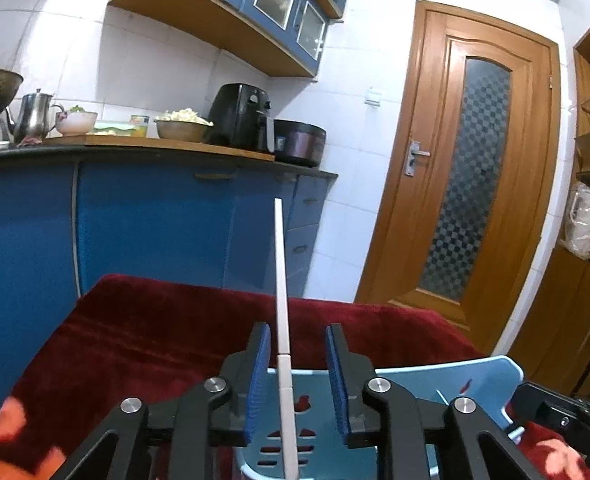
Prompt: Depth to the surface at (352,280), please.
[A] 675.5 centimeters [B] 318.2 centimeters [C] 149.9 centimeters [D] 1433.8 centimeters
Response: C

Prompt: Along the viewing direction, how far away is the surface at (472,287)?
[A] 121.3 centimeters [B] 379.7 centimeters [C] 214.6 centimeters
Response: A

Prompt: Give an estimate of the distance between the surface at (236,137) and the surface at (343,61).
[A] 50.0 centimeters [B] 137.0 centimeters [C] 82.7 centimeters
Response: C

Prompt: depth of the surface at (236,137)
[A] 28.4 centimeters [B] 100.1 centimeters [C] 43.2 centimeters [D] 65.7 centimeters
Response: B

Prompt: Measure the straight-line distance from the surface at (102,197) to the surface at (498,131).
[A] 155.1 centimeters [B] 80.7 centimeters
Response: A

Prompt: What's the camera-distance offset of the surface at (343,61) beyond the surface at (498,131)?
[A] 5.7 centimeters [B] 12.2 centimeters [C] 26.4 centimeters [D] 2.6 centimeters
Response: C

